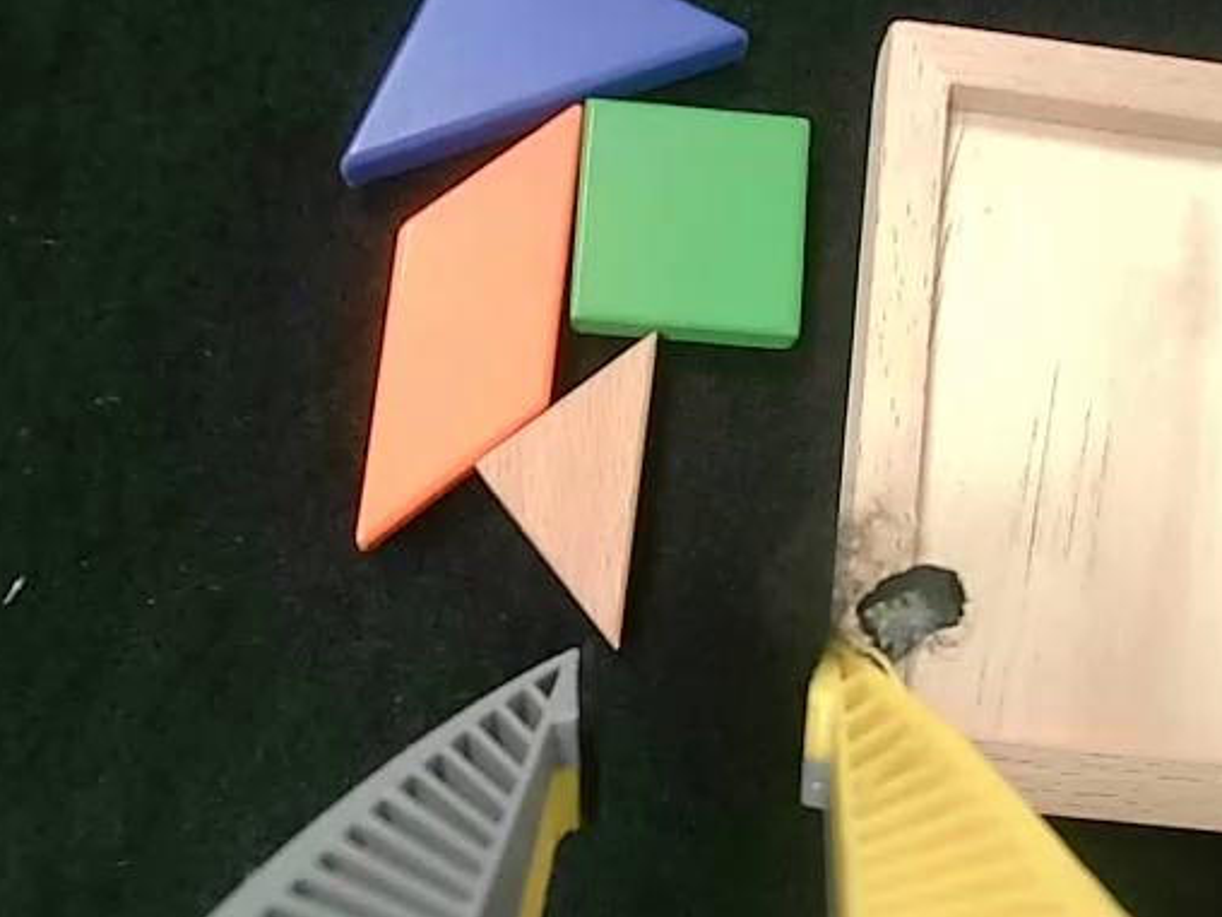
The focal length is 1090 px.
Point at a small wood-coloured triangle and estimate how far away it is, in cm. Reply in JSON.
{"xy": [585, 470], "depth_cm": 16.0}
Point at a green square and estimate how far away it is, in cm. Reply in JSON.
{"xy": [693, 222], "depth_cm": 16.5}
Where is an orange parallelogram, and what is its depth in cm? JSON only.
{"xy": [472, 326], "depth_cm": 16.2}
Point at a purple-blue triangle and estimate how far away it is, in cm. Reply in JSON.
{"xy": [520, 54], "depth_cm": 16.8}
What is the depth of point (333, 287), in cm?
17.1
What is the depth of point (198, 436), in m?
0.17
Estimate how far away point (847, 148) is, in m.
0.18
